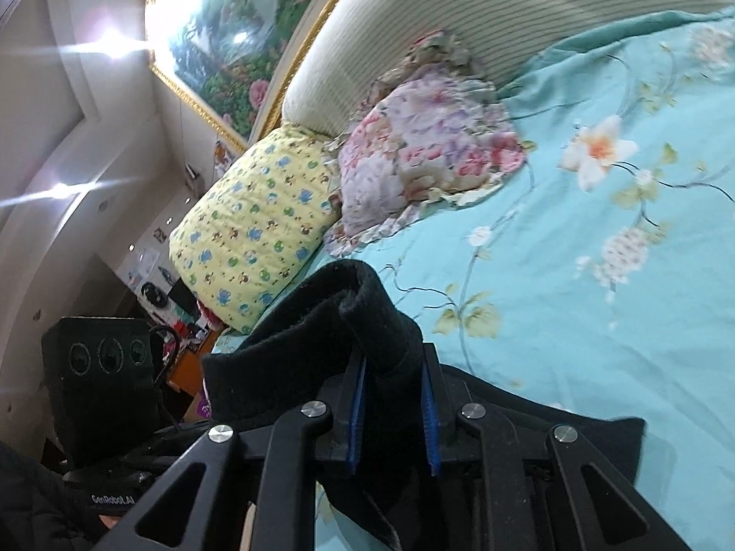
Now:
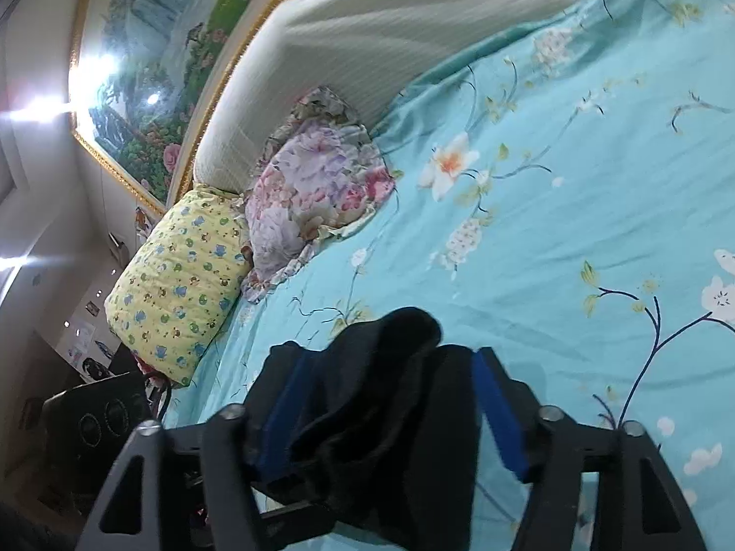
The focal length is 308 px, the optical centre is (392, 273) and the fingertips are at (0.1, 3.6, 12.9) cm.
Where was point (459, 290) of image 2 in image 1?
[618, 319]
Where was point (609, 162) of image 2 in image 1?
out of view
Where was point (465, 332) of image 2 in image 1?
[626, 383]
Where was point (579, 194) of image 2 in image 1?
out of view
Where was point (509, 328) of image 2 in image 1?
[680, 396]
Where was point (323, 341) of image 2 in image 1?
[425, 332]
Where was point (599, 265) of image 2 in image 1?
out of view
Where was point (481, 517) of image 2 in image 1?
out of view
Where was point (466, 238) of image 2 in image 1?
[628, 252]
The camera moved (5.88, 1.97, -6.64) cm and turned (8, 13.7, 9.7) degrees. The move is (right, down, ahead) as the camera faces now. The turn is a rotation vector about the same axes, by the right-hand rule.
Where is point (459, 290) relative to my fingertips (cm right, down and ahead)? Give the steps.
Match in image 1: (618, 319)
Lens distortion: too large to triangulate
Depth by eye ≈ 25.5 cm
Right of the camera ≈ 5.7 cm
Down from the camera ≈ 1.4 cm
From the fingertips = (right, down, depth) − fingertips = (5.7, 1.4, 25.5) − (0.1, 3.6, 12.9) = (5.6, -2.2, 12.6) cm
Would closing now pinch that exact spot? no
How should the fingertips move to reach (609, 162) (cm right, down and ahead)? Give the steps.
Match in image 1: out of view, so can't triangulate
Depth by eye ≈ 18.4 cm
Right of the camera ≈ 16.9 cm
Down from the camera ≈ -8.6 cm
From the fingertips = (right, down, depth) − fingertips = (16.9, -8.6, 18.4) − (0.1, 3.6, 12.9) = (16.8, -12.2, 5.5) cm
Would closing now pinch that exact spot? no
